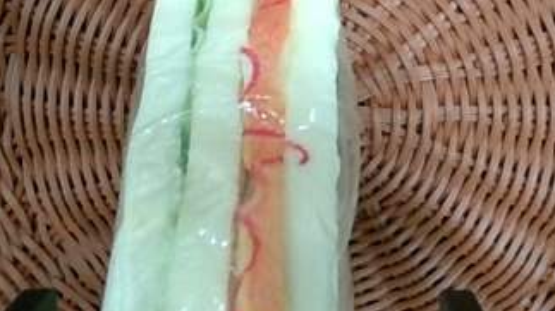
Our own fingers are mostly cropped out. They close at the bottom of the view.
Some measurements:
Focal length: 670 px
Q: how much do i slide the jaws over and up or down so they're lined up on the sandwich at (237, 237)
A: 0.1 in to the left, 1.0 in up
